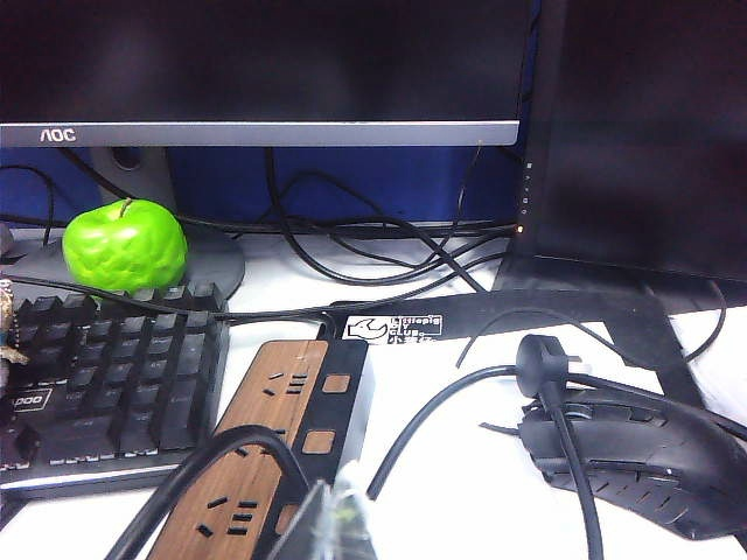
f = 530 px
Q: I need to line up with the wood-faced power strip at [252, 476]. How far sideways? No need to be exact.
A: left 5 cm
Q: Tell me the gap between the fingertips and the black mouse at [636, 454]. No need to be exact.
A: 21 cm
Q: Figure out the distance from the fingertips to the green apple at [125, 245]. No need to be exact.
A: 32 cm
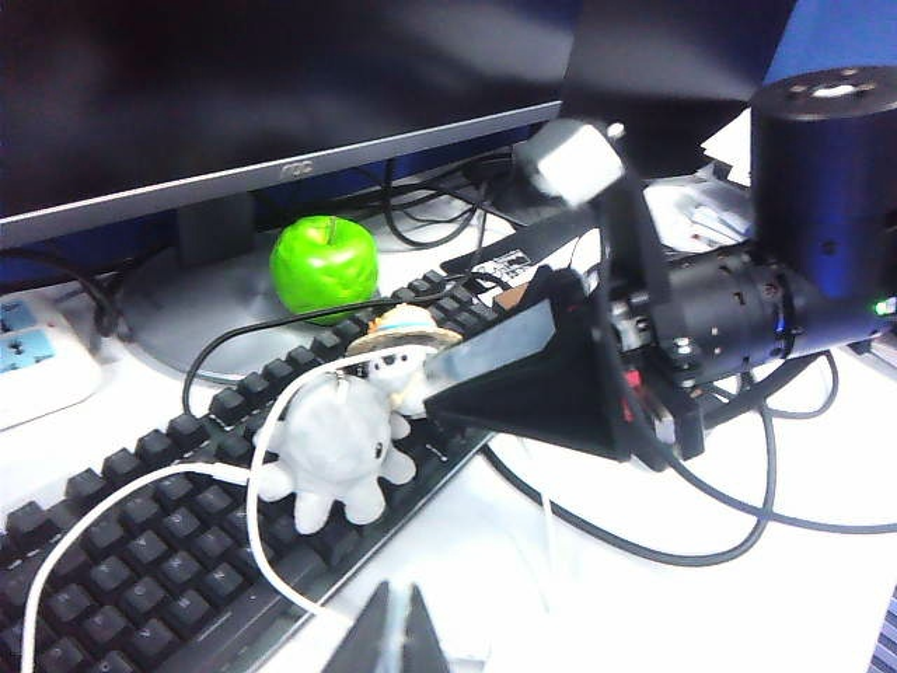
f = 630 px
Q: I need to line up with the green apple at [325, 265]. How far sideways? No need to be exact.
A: left 9 cm
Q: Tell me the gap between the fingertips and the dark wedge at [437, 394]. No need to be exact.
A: 19 cm
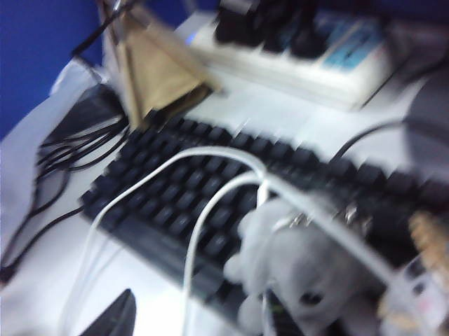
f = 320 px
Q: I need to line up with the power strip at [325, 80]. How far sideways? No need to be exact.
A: right 10 cm
